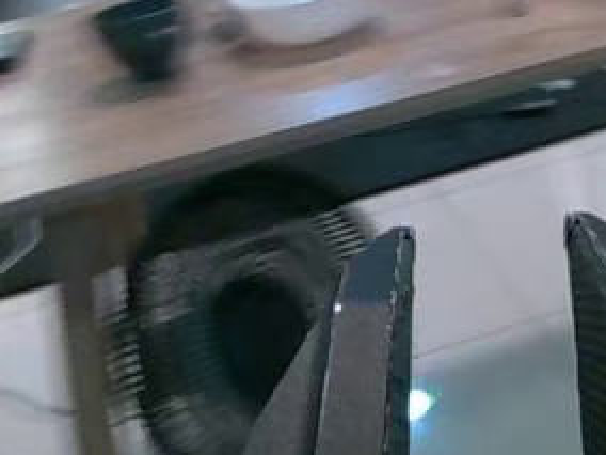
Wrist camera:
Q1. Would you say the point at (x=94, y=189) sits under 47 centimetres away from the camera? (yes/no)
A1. No.

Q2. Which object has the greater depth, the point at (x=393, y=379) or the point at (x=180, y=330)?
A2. The point at (x=180, y=330) is deeper.

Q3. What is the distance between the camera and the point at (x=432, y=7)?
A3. Roughly 78.0 centimetres from the viewpoint.

